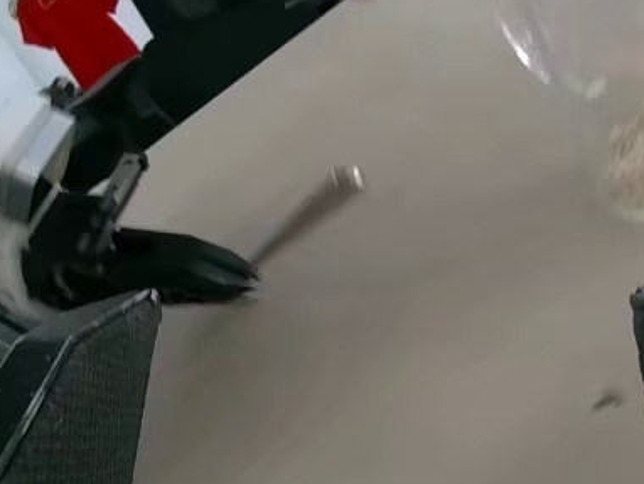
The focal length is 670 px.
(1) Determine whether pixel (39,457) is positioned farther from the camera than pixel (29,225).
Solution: no
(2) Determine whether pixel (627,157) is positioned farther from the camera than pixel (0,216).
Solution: no
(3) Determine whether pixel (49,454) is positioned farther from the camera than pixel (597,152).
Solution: no
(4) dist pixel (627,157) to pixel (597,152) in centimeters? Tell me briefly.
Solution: Estimated: 1.4 cm.
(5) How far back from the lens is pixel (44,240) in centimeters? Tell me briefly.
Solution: 30.2 cm, roughly.
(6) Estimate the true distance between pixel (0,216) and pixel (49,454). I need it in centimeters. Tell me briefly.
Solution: Best guess: 25.7 cm.
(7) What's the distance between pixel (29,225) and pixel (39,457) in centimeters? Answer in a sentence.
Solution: They're about 25.8 cm apart.
